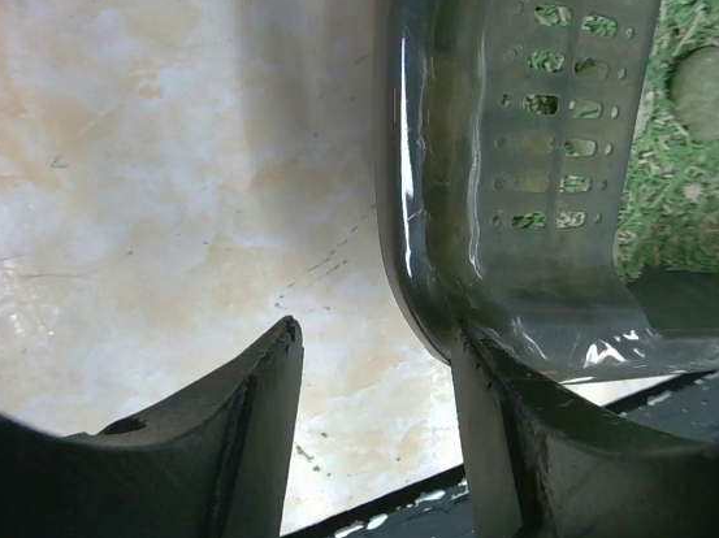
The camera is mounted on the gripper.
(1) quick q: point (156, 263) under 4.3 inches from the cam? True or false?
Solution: false
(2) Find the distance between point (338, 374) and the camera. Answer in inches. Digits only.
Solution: 9.0
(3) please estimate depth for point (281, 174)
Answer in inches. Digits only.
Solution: 7.4
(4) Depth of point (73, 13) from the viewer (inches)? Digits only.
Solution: 5.9
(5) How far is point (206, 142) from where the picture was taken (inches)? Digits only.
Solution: 6.9
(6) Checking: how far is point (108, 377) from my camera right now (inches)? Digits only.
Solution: 7.7
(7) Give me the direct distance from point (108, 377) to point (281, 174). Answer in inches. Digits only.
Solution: 4.0
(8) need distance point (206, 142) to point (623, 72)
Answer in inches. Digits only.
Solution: 5.2
